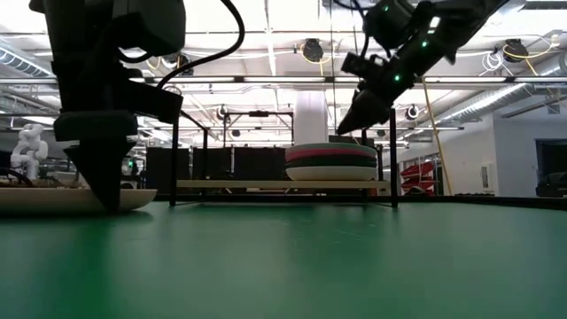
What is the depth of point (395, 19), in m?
0.448
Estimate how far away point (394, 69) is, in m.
0.455
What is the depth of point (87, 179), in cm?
27.6
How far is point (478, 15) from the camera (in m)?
0.412
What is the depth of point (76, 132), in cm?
21.2
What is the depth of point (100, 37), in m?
0.271
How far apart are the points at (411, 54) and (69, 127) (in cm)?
44.1
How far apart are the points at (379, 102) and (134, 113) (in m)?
0.323
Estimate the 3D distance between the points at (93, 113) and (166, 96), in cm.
9.7
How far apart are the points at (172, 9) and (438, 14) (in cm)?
37.2
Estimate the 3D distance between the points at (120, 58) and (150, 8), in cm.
8.7
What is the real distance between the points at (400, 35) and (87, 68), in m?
0.425
